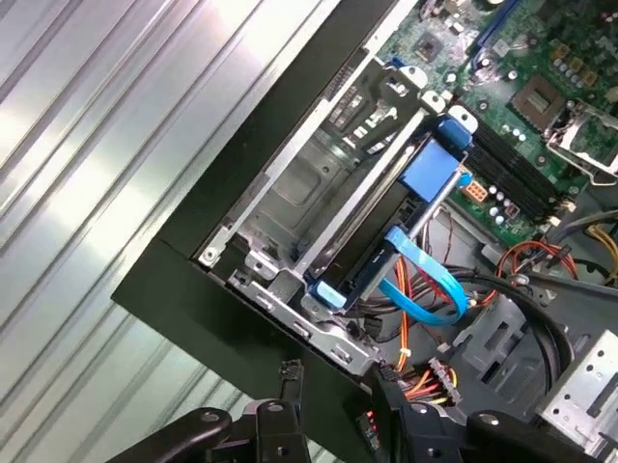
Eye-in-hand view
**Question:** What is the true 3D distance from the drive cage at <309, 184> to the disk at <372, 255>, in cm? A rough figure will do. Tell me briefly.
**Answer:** About 16 cm.

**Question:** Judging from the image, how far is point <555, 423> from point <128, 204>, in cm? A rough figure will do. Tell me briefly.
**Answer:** I'd say 35 cm.

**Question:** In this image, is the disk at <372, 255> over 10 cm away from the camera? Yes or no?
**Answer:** yes

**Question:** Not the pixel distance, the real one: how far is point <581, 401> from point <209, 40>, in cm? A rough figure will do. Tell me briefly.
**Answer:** 38 cm or so.

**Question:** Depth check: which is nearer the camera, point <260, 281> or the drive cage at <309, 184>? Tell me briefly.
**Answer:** Point <260, 281>.

